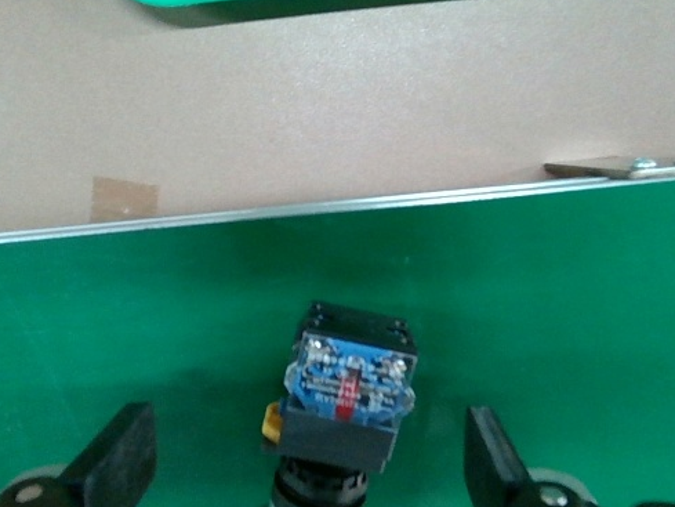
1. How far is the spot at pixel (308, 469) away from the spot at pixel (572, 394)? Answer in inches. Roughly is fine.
4
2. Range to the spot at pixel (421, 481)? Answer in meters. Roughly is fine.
0.19
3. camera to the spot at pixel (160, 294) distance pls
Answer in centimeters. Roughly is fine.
17
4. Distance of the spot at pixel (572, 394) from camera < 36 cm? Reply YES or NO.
YES
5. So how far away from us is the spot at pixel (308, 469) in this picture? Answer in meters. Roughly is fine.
0.15
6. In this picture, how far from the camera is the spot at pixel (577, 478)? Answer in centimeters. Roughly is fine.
18
